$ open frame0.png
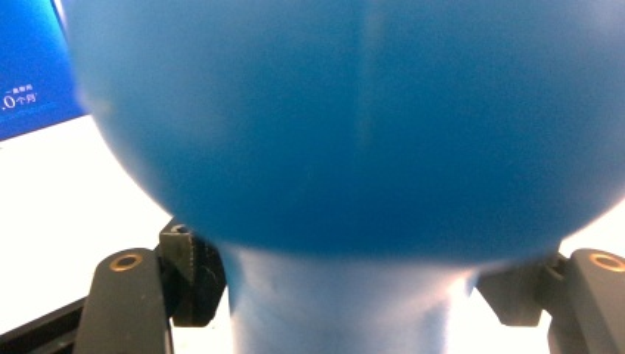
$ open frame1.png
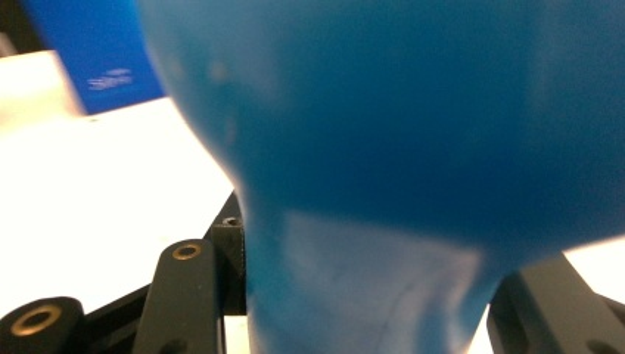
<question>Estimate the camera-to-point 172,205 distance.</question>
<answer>23.6cm</answer>
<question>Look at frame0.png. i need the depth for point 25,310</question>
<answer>16.0cm</answer>
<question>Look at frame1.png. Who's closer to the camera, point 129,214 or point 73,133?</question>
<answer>point 129,214</answer>
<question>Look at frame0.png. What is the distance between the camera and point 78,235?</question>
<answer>19.7cm</answer>
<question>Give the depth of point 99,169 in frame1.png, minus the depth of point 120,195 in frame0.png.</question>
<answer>4.0cm</answer>
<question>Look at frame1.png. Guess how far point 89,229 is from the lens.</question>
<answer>21.8cm</answer>
